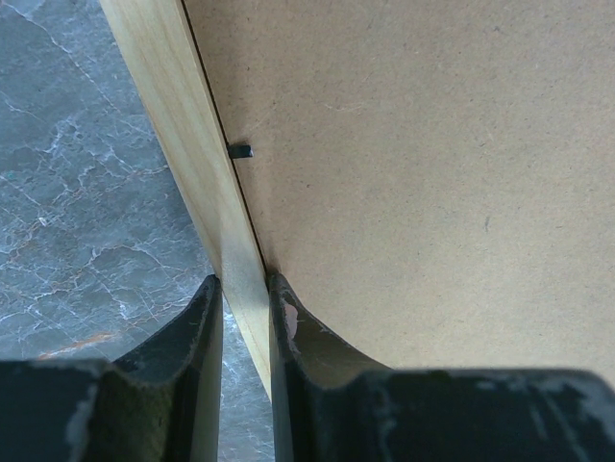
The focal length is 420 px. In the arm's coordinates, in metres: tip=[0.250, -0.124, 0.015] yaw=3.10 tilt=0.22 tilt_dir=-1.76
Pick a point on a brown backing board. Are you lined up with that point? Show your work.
Brown backing board: pixel (444, 119)
Going straight down, the gripper lands at: (245, 269)
Error right in the picture: about 0.059 m
Error up in the picture: about 0.057 m
Picture right, in the arm's axes = (cos(yaw), sin(yaw)) = (cos(3.10), sin(3.10)) = (-0.999, 0.042)
Picture up, in the arm's axes = (-sin(yaw), cos(yaw)) = (-0.042, -0.999)
Move = error right * picture right + error up * picture up = 0.059 * (-0.999, 0.042) + 0.057 * (-0.042, -0.999) = (-0.061, -0.054) m
Goal = tip + move = (0.250, -0.124) + (-0.061, -0.054) = (0.189, -0.178) m
Length of the move = sqrt((-0.061)^2 + (-0.054)^2) = 0.081 m
Lined up (within 0.02 m)? 0.081 >= 0.02, so no
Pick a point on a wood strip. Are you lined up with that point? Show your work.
Wood strip: pixel (147, 21)
Going straight down, the gripper lands at: (245, 269)
Error right in the picture: about -0.023 m
Error up in the picture: about 0.086 m
Picture right, in the arm's axes = (cos(yaw), sin(yaw)) = (cos(3.10), sin(3.10)) = (-0.999, 0.042)
Picture up, in the arm's axes = (-sin(yaw), cos(yaw)) = (-0.042, -0.999)
Move = error right * picture right + error up * picture up = -0.023 * (-0.999, 0.042) + 0.086 * (-0.042, -0.999) = (0.019, -0.087) m
Goal = tip + move = (0.250, -0.124) + (0.019, -0.087) = (0.269, -0.211) m
Length of the move = sqrt(0.019^2 + (-0.087)^2) = 0.089 m
Lined up (within 0.02 m)? 0.089 >= 0.02, so no
